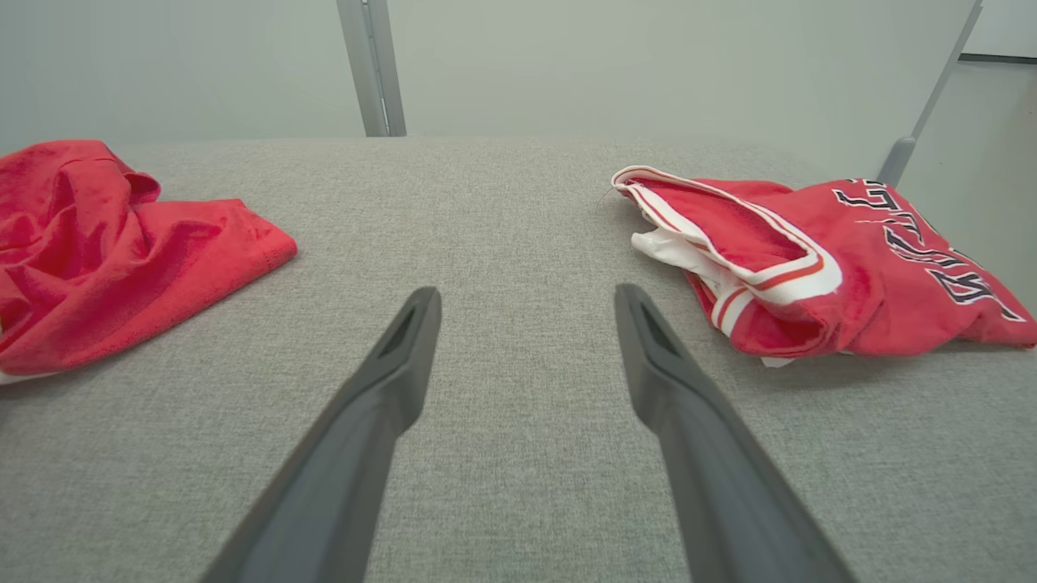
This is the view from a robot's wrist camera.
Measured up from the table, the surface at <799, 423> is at 0.0 inches.
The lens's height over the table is 7.2 inches.
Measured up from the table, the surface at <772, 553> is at 4.7 inches.
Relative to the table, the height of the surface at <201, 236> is 0.9 inches.
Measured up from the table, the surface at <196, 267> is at 0.7 inches.
